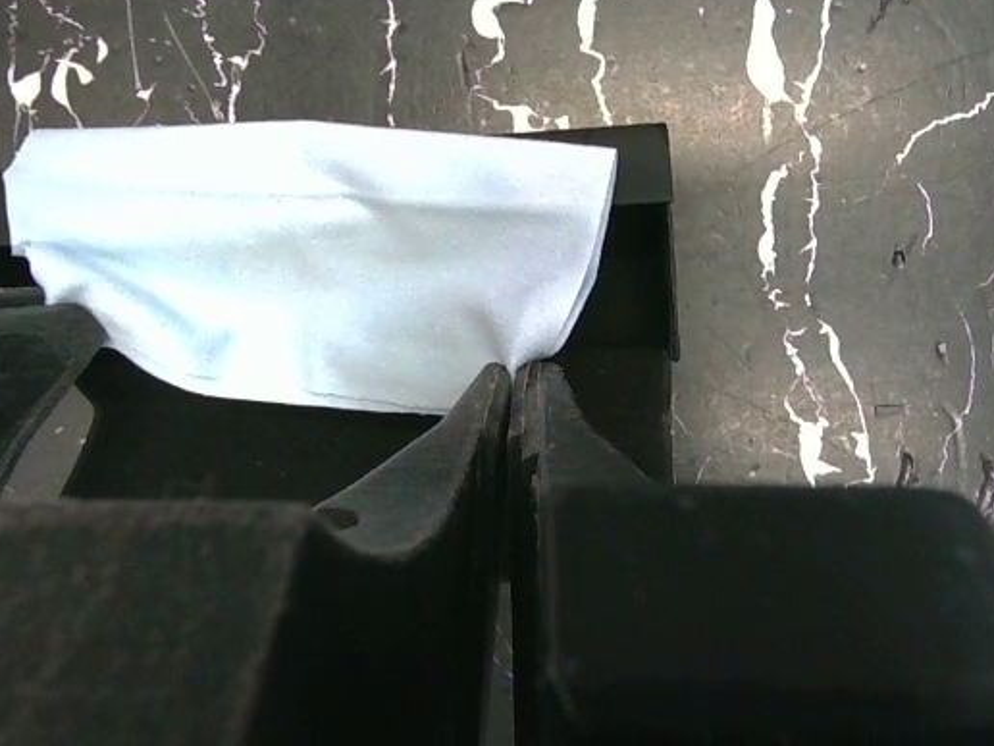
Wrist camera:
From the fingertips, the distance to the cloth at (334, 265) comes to 4.5 cm.
